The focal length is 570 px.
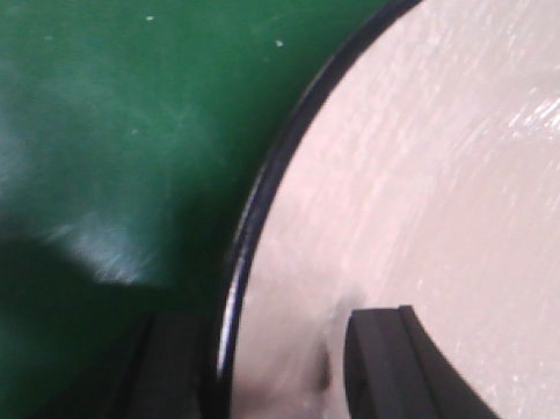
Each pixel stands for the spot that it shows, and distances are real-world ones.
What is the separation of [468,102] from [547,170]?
3.3 centimetres

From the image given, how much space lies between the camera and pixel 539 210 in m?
0.147

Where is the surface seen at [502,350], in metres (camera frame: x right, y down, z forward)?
(0.056, 0.035, 0.144)

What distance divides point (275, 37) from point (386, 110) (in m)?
0.034

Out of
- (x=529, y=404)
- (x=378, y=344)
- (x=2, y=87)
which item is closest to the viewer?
(x=378, y=344)

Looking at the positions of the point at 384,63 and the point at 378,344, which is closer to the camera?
the point at 378,344

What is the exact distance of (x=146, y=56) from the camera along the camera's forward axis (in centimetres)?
13.0

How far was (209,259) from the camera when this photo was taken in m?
0.132

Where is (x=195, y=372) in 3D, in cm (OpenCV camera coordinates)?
(-1.3, 2.6, 9.0)

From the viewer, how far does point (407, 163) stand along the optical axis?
128 millimetres

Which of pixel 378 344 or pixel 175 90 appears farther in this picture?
pixel 175 90

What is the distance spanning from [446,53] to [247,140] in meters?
0.049

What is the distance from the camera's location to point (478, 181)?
138mm

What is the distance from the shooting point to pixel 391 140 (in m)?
0.125

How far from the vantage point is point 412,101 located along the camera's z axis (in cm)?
12.5

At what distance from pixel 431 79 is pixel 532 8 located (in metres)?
0.032

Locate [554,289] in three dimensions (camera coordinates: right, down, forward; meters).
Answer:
(0.072, 0.021, 0.151)

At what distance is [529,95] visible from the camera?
14.1 cm

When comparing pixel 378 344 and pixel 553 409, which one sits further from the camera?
pixel 553 409

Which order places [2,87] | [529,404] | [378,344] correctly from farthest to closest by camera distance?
[529,404] → [2,87] → [378,344]

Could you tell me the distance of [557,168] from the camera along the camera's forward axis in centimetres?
14.9

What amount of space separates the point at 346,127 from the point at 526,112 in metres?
0.053

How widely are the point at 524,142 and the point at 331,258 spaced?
0.062 meters
